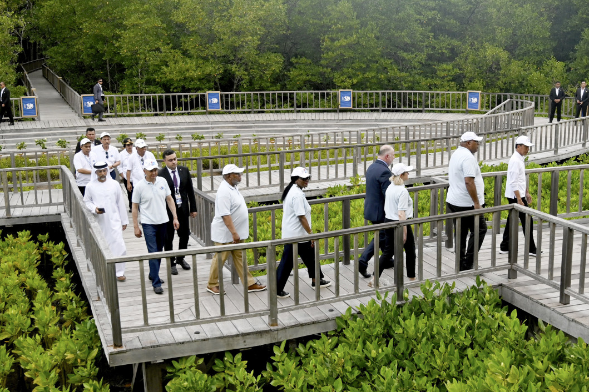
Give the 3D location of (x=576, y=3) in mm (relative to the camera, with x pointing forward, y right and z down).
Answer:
(37315, 15425, -10573)

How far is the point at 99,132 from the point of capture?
2577cm

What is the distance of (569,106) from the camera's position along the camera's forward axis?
28919 millimetres

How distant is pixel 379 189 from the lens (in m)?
8.42

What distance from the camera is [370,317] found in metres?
7.21

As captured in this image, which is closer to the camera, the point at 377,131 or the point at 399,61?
the point at 377,131

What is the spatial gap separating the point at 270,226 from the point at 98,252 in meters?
5.43

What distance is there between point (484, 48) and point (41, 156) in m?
26.1

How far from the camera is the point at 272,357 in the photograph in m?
6.98

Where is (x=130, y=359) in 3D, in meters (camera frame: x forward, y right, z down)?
(6.71, -1.60, 1.60)

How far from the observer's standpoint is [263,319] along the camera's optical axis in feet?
24.1

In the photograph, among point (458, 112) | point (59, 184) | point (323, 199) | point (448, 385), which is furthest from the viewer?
point (458, 112)

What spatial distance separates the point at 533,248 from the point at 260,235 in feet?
15.4

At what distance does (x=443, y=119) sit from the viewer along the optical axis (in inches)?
1158

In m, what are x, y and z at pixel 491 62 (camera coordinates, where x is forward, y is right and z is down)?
(35.44, 10.25, -6.94)

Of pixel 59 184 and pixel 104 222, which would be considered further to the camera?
pixel 59 184

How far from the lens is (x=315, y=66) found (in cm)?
3585

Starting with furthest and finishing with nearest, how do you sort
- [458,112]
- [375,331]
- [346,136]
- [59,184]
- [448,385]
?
[458,112], [346,136], [59,184], [375,331], [448,385]

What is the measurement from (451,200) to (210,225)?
3.46 meters

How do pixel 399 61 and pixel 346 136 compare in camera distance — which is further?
pixel 399 61

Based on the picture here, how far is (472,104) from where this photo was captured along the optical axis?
30.6 meters

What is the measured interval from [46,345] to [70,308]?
29.9 inches

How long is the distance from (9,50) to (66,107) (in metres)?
3.74
